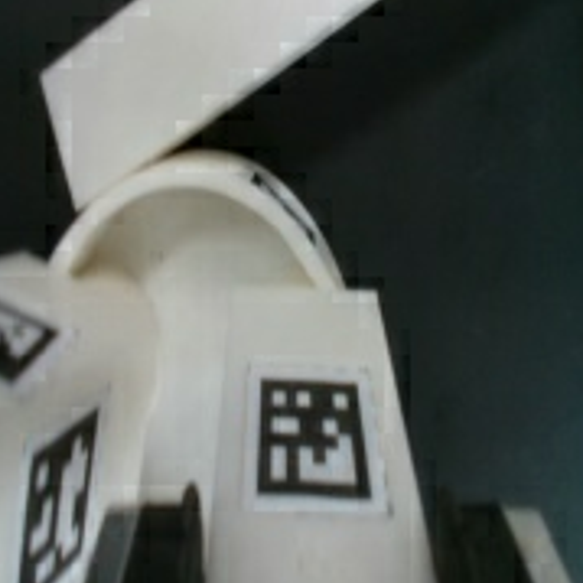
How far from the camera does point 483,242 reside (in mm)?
157

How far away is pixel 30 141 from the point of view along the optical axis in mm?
160

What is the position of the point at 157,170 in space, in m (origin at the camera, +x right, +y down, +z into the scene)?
(-0.033, -0.017, 0.128)

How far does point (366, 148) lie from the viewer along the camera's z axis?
15.5 centimetres

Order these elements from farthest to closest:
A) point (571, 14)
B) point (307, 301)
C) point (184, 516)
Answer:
1. point (571, 14)
2. point (307, 301)
3. point (184, 516)

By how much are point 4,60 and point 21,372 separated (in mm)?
86

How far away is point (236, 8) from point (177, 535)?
74 mm

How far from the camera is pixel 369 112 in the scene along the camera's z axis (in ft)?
0.51

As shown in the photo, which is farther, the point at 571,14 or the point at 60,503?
the point at 571,14

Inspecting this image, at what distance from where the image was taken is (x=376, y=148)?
15.5cm

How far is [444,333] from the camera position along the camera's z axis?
161mm

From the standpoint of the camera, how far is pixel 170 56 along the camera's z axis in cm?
12.5

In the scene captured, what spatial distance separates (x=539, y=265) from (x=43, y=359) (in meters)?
0.14

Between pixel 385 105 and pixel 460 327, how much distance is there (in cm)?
4.5

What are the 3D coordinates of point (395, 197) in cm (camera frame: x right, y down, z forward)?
(3.2, -1.6, 15.7)

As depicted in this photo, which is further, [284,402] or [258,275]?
[258,275]

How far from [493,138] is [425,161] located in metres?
0.02

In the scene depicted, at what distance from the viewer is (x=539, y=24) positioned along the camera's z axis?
14.9 cm

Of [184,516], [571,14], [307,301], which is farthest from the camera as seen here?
[571,14]

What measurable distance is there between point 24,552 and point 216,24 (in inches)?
3.00

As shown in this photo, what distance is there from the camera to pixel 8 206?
0.534 ft

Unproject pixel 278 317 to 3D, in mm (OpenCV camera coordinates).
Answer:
(-3, 3, 102)

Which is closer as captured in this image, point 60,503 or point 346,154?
point 60,503
